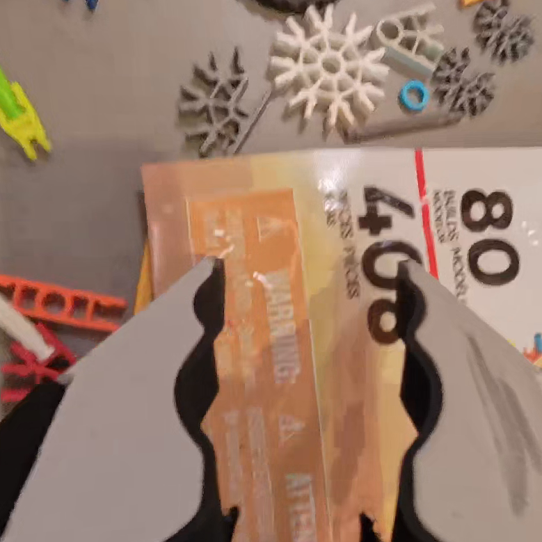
Not the pixel distance, the real one: how far is the point at (311,301) from the point at (322,152)? Roughly is fine.
Answer: 0.04 metres
How far is the point at (311,301) from me, looking through this camera? Roughly is fine.
Answer: 0.16 metres
From the camera, how far is the point at (270,177)? Roughly is fine.
Answer: 0.17 metres
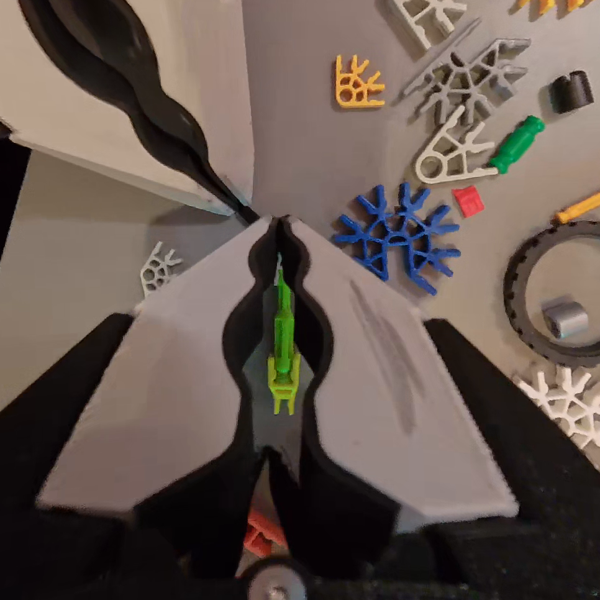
Not the pixel distance, the real one: how far is the point at (124,515) from the point at (455,133)? Roughly is fine.
Answer: 0.14 metres
How far is the point at (27,302) from me, looking through this camera? Roughly is fine.
Answer: 0.17 metres
From the camera, how far is the point at (341,69)? Roughly is fine.
Answer: 0.15 metres
